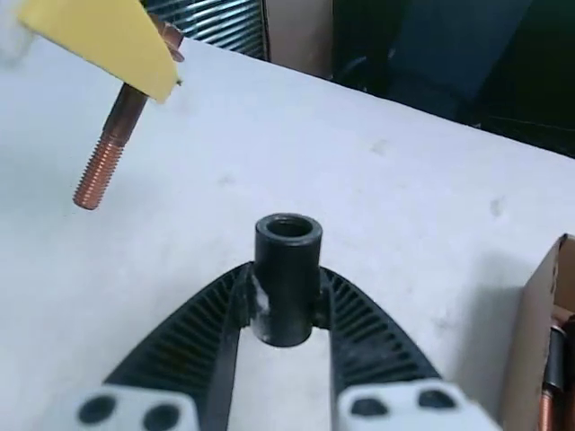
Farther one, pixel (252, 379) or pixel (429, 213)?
pixel (429, 213)
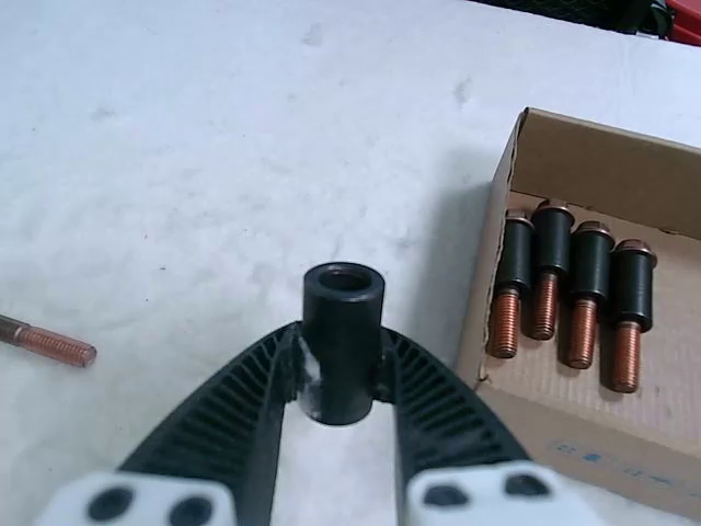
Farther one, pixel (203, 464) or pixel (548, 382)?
pixel (548, 382)
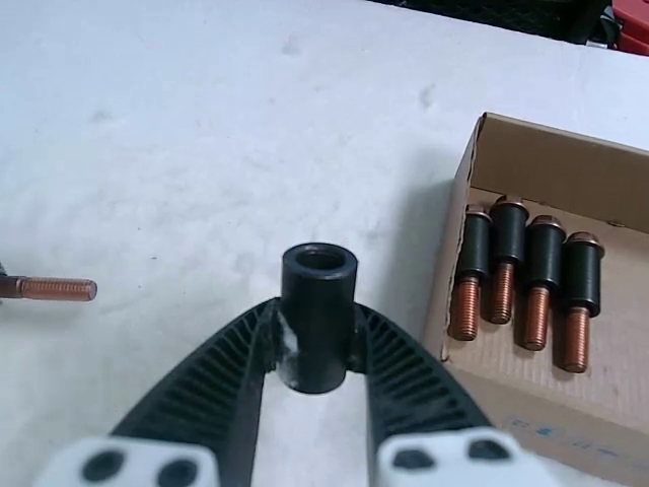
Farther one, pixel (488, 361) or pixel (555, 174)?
pixel (555, 174)
